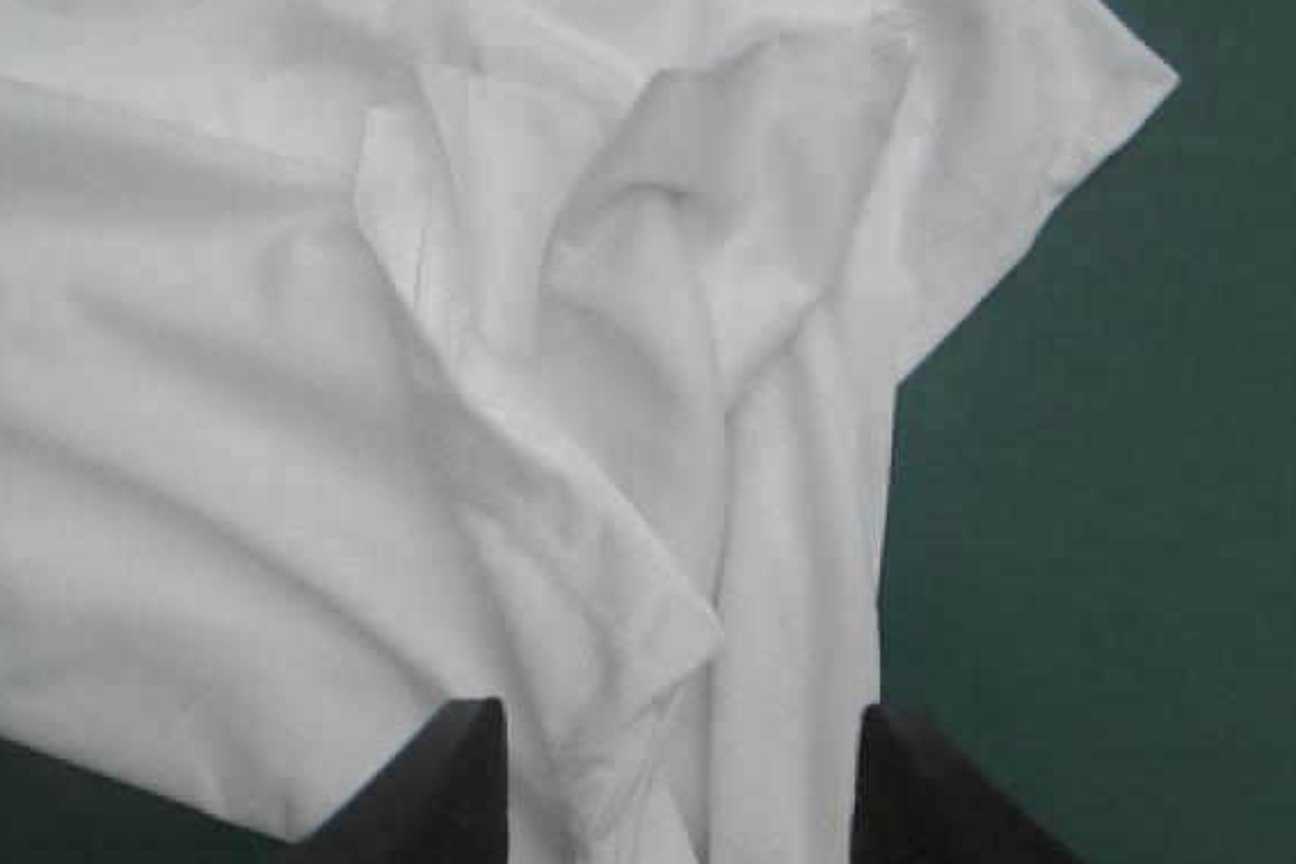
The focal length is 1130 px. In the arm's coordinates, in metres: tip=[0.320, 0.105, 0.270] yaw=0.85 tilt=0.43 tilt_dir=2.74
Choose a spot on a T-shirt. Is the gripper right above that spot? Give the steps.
T-shirt: pixel (625, 446)
Spot straight below the gripper: (766, 640)
Error right in the image: about -0.040 m
Error up in the image: about 0.051 m
Image right, in the arm's axes = (cos(yaw), sin(yaw)) = (cos(0.85), sin(0.85)) = (0.660, 0.751)
Image up, in the arm's axes = (-sin(yaw), cos(yaw)) = (-0.751, 0.660)
Move = error right * image right + error up * image up = -0.040 * (0.660, 0.751) + 0.051 * (-0.751, 0.660) = (-0.065, 0.004) m
New position = tip + move = (0.320, 0.105) + (-0.065, 0.004) = (0.255, 0.109) m
Distance to move = sqrt((-0.065)^2 + 0.004^2) = 0.065 m
Lined up (within 0.02 m)? 0.065 >= 0.02, so no
